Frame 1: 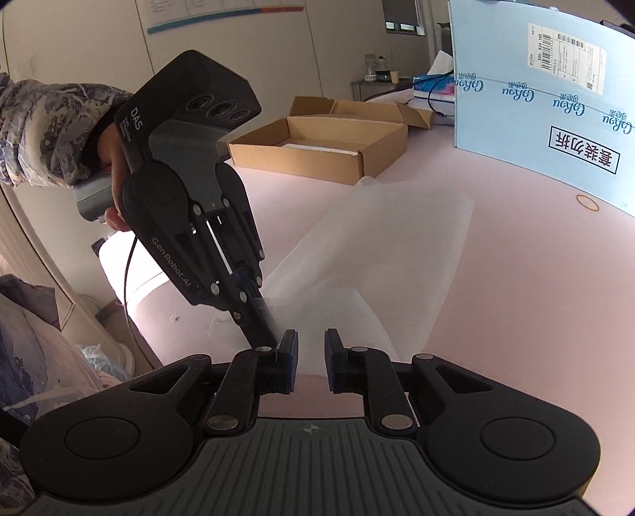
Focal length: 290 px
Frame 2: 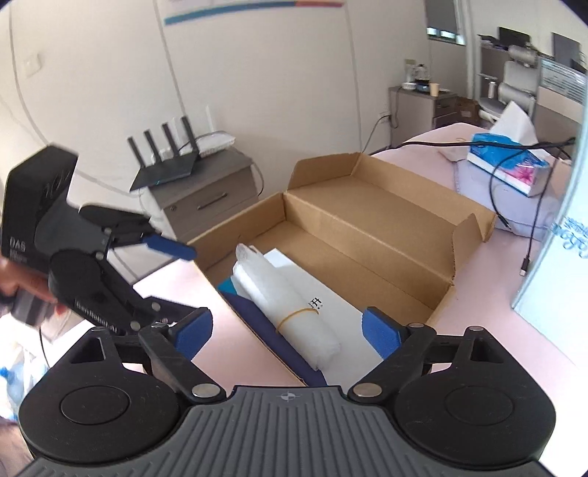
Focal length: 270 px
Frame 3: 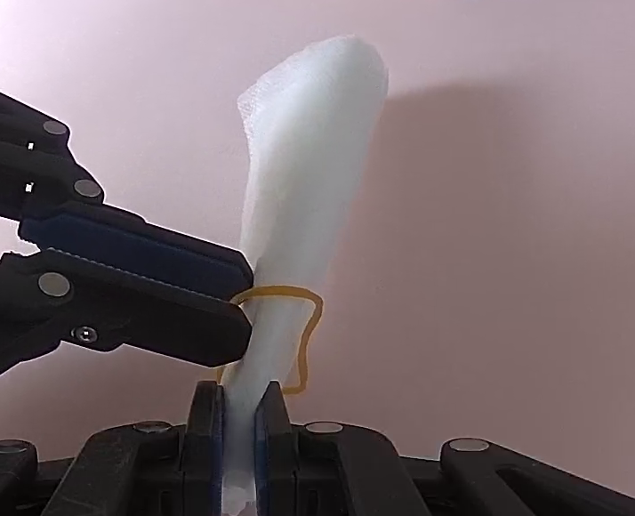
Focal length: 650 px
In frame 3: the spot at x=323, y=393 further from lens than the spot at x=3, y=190 yes
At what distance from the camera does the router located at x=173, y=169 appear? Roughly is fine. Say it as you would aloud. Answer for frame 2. ninety-nine centimetres
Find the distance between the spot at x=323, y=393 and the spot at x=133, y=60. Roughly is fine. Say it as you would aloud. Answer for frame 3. nineteen centimetres
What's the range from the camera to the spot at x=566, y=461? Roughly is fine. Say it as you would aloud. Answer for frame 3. seventeen centimetres
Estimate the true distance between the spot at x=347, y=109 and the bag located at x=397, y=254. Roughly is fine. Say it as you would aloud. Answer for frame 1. fifty-four centimetres
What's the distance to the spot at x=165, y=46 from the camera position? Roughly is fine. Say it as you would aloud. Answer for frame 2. ninety-two centimetres
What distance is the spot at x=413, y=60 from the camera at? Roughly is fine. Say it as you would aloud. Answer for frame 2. one hundred eighty-four centimetres
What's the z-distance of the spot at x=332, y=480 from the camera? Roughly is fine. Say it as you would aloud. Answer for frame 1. four centimetres
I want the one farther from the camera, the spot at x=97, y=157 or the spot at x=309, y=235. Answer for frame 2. the spot at x=97, y=157
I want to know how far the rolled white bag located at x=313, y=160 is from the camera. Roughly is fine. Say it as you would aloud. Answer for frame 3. eighteen centimetres
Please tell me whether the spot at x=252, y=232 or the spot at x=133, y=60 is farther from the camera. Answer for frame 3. the spot at x=133, y=60
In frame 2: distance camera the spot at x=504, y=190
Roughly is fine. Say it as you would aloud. thirty-three centimetres
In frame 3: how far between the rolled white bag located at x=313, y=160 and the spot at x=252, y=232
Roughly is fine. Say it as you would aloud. three centimetres
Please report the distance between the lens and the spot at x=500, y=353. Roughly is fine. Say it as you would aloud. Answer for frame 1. eighteen centimetres
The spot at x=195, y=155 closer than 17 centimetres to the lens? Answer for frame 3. no
